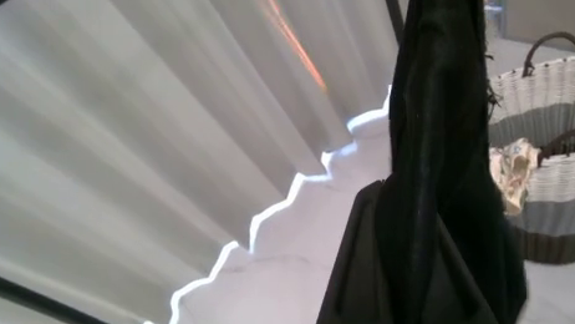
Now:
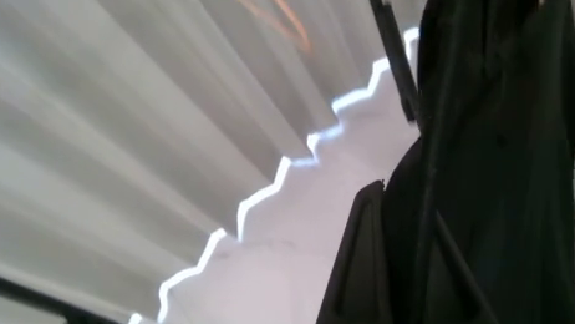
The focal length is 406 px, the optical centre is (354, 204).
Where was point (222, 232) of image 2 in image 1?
[234, 244]
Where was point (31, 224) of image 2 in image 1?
[54, 232]
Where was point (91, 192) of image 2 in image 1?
[112, 202]
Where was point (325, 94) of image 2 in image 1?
[341, 113]
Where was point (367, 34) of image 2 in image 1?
[387, 55]
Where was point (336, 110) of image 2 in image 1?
[351, 129]
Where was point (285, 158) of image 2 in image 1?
[300, 175]
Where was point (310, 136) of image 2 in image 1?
[325, 154]
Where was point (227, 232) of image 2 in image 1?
[239, 244]
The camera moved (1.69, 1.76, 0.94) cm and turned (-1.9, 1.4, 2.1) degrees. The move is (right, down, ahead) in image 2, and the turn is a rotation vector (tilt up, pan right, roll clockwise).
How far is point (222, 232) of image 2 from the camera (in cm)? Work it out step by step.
Same point in image 1: (234, 244)
Lens distortion: small
Without the rotation = (234, 244) rotated by (1.9, -1.4, -2.1) degrees = (225, 235)
Disparity in x = 225 − 222 = 3 px, too small to triangulate
Depth by eye ≈ 155.0 cm
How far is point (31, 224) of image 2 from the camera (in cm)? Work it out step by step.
Same point in image 1: (54, 232)
Lens distortion: small
Without the rotation = (54, 232) rotated by (1.9, -1.4, -2.1) degrees = (40, 230)
Disparity in x = 40 − 31 = 9 px, too small to triangulate
Depth by eye ≈ 107.1 cm
